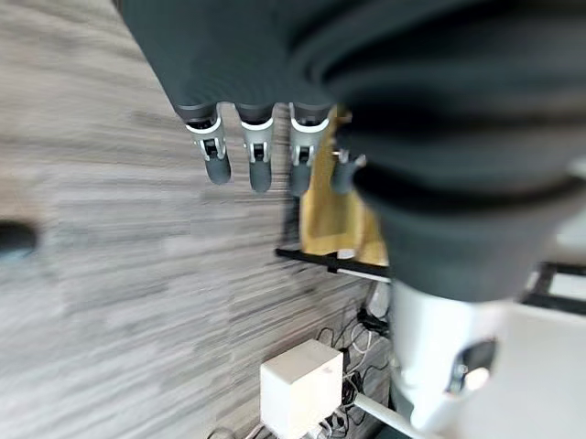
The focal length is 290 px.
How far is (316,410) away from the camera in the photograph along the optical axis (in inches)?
39.40

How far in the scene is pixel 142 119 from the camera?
0.55 m

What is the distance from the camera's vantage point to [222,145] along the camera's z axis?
5.48 inches

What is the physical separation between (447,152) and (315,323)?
3.814ft

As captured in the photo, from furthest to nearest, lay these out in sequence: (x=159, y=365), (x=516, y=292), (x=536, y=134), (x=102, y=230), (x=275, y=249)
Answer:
(x=275, y=249) > (x=159, y=365) > (x=102, y=230) > (x=516, y=292) > (x=536, y=134)

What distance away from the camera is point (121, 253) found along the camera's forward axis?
576 mm

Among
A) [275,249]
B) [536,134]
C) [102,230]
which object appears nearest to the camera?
[536,134]

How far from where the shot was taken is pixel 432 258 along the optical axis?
61 millimetres

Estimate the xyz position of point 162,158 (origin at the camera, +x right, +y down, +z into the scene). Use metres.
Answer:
(-0.286, -0.163, 0.591)

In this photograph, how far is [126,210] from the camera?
565 millimetres

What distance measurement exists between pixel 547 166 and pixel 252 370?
1.00m

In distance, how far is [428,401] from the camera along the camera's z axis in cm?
8.8

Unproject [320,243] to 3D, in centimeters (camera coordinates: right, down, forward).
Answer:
(6.7, 2.2, 88.9)

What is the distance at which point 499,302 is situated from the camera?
0.06 metres

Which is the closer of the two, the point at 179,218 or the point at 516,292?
the point at 516,292

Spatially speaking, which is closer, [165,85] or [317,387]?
[165,85]

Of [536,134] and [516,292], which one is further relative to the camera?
[516,292]

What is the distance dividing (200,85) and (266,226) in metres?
0.79

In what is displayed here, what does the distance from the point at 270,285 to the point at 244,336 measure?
17.0 centimetres

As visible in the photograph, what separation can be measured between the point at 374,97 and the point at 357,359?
5.418 feet

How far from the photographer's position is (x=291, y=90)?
2.79 inches

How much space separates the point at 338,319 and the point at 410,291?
128.1 centimetres

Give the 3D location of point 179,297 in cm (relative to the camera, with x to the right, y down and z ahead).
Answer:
(-29.3, 14.9, 68.9)
